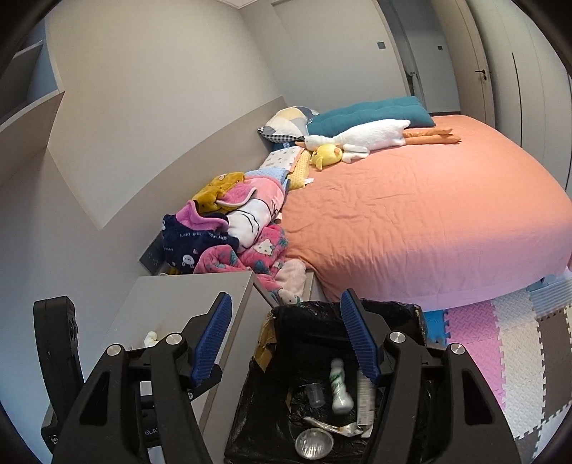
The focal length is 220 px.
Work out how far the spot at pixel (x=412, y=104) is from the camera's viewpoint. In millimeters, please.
1368
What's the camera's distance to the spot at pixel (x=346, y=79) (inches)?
80.6
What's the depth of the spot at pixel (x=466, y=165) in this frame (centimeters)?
80.6
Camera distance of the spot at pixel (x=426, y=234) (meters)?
0.684
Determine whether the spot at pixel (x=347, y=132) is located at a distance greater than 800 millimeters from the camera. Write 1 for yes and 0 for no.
1
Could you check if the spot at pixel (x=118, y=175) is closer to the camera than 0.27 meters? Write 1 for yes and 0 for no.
0
